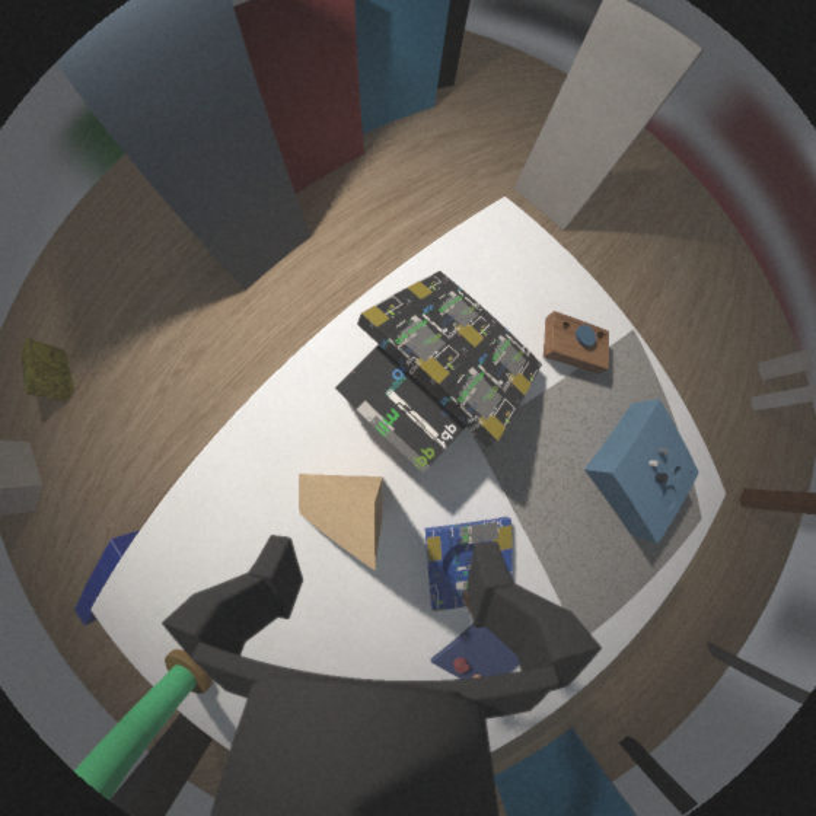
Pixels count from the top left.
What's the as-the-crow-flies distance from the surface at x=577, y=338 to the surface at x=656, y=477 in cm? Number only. 21.1
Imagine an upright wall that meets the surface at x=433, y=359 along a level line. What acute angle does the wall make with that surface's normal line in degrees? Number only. 28
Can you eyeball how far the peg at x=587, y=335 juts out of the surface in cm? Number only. 0.7
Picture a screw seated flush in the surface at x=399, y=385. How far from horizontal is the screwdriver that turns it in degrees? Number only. 90
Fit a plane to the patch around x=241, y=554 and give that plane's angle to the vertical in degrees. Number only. 90
